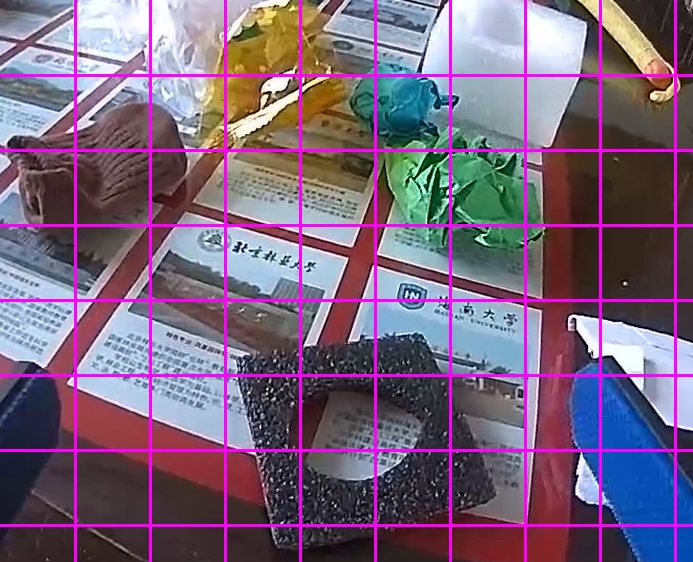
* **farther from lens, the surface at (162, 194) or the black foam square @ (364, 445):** the surface at (162, 194)
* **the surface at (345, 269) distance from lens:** 26.0cm
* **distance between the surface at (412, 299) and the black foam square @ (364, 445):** 6.9cm
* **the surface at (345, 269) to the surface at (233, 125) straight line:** 8.9cm
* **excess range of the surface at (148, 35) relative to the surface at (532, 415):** 6.6cm
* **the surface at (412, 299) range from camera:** 25.2cm
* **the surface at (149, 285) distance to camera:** 23.7cm
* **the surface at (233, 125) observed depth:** 28.7cm
